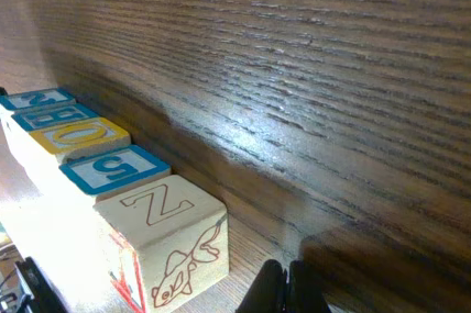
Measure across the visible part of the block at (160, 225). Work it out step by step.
True size ≈ 3.9 cm
Endpoints: (146, 185), (188, 299)
Size in pixels = sqrt((188 - 146)^2 + (299 - 185)^2) = 121 px
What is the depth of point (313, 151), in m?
0.08
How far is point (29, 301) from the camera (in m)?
0.46
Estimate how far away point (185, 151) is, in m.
0.12
